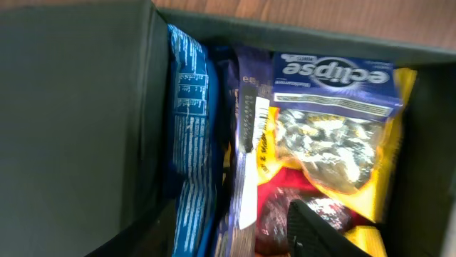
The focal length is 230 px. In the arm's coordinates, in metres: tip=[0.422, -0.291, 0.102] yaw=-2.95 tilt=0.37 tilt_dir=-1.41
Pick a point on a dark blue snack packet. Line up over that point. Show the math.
Dark blue snack packet: at (194, 149)
Where the gripper would land: (227, 184)
Offset right in the picture ≈ -0.020 m
Offset up in the picture ≈ 0.017 m
Picture right, in the arm's axes = (cos(yaw), sin(yaw)) = (cos(-2.95), sin(-2.95)) = (-0.982, -0.190)
Picture up, in the arm's axes = (-sin(yaw), cos(yaw)) = (0.190, -0.982)
Move = offset right × picture right + offset up × picture up = -0.020 × (-0.982, -0.190) + 0.017 × (0.190, -0.982) = (0.023, -0.013) m
Goal = tip + move = (0.422, -0.291) + (0.023, -0.013) = (0.445, -0.304) m
Distance to move = √(0.023² + (-0.013)²) = 0.026 m
Lined up already (within 0.02 m)? 0.026 ≥ 0.02, so no
